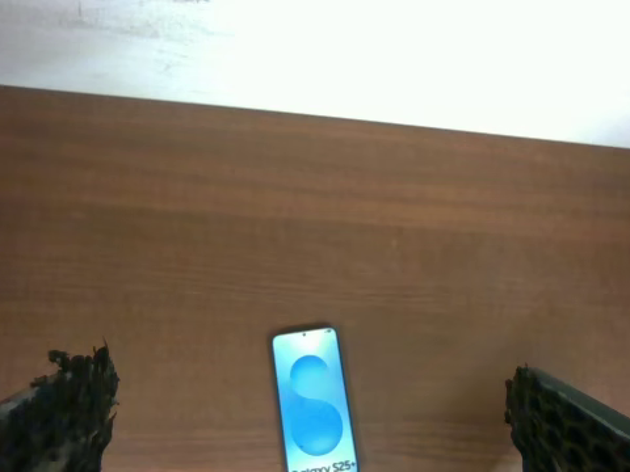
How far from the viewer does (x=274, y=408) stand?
1.502ft

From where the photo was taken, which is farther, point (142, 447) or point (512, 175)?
point (512, 175)

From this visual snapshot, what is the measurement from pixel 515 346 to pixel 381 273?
18.5 centimetres

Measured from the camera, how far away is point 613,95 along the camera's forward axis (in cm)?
50.6

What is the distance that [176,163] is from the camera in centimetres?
52.5

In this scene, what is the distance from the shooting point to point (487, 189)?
1.870ft

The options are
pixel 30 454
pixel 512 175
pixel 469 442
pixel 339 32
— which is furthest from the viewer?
pixel 512 175

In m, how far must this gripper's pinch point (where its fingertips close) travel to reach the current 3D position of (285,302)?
0.401

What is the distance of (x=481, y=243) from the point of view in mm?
545

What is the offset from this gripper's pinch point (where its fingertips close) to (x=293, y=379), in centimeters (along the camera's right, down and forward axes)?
(-2.4, 12.2, 36.7)

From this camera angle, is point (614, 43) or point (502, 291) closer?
point (614, 43)

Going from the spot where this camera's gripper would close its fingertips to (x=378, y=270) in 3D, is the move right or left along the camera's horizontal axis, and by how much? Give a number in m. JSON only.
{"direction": "right", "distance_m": 0.077}

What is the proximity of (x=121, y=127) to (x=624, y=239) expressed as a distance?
68.0 cm

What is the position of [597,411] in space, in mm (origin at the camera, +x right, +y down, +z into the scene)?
(49, 31, 73)

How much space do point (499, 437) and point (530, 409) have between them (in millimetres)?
463

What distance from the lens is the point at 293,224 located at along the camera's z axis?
1.709ft

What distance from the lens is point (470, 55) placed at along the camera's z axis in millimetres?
453

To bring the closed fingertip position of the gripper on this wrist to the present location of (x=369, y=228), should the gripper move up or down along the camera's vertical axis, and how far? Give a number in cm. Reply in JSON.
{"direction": "up", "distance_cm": 4.3}

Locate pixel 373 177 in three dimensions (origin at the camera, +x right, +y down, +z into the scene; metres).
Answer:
(0.076, -0.076, 0.553)

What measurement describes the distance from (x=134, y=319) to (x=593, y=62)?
57.2cm

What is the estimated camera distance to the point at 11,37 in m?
0.451

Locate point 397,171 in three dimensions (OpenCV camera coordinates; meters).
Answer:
(0.108, -0.085, 0.560)

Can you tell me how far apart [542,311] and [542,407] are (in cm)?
50.8

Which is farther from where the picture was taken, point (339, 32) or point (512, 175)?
point (512, 175)

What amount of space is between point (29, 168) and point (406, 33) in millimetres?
451

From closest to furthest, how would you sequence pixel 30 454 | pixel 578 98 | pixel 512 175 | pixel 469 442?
pixel 30 454, pixel 469 442, pixel 578 98, pixel 512 175

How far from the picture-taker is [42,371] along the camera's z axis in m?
0.441
